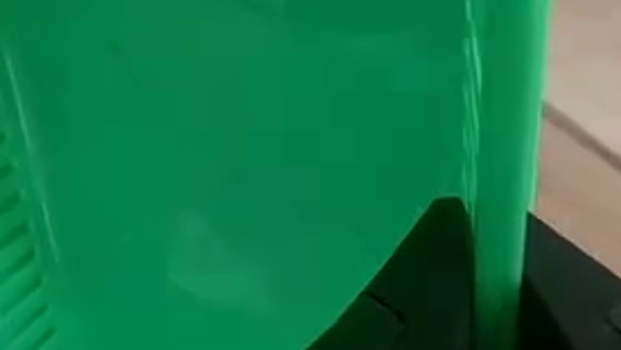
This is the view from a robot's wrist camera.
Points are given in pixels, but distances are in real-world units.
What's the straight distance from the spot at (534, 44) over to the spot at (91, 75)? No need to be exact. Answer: My estimate is 13 centimetres.
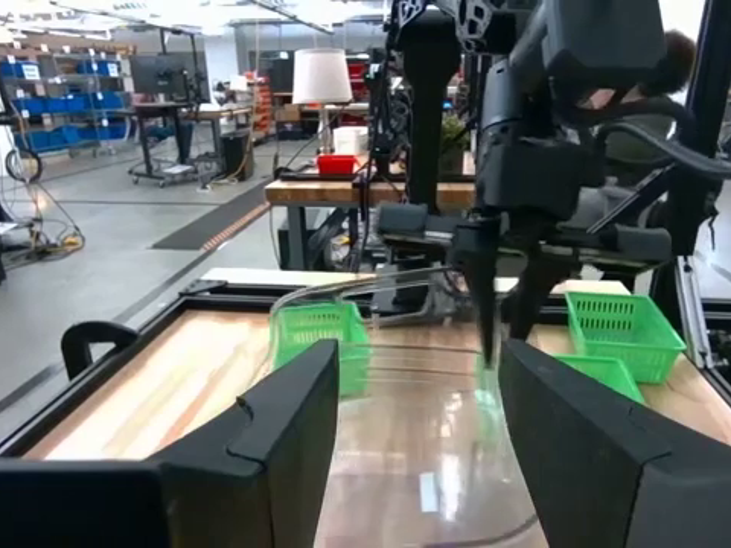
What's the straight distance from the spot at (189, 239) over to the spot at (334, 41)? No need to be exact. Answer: My estimate is 267 centimetres.
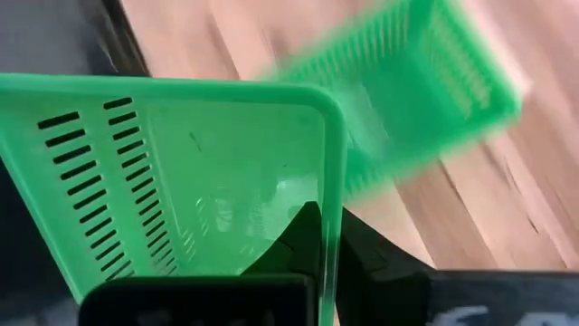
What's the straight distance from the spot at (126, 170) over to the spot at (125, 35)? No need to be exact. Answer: My estimate is 25 centimetres.
